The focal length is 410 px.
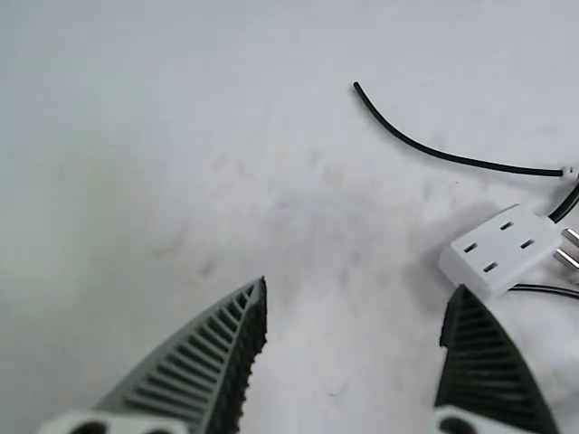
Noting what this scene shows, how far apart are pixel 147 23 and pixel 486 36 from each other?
184mm

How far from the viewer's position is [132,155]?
0.682 feet

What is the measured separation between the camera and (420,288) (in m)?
0.181

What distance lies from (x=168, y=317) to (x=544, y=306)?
0.162 metres

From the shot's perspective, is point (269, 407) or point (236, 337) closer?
point (236, 337)

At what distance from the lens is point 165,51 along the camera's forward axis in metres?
0.226

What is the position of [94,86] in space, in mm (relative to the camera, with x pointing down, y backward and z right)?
(-67, -221, -99)

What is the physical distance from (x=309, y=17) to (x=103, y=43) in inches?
4.54

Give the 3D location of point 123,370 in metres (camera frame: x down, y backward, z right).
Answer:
(0.067, -0.176, -0.067)

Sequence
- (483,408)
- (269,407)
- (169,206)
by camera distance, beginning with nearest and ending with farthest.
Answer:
(483,408)
(269,407)
(169,206)

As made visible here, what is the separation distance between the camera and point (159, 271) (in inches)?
7.42

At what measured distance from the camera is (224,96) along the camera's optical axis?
216 millimetres

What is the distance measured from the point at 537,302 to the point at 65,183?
0.225 metres

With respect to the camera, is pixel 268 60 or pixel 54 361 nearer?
pixel 54 361

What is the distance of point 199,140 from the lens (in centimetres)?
20.9

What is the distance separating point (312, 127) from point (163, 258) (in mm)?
97

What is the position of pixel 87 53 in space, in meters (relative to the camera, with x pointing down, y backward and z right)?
(-0.087, -0.228, -0.106)

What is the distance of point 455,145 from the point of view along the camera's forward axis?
7.93 inches

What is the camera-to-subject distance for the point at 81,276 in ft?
0.622

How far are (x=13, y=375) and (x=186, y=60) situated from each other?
0.172 m

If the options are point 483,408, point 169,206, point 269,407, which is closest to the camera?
point 483,408

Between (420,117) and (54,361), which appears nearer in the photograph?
(54,361)

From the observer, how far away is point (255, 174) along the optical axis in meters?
0.201
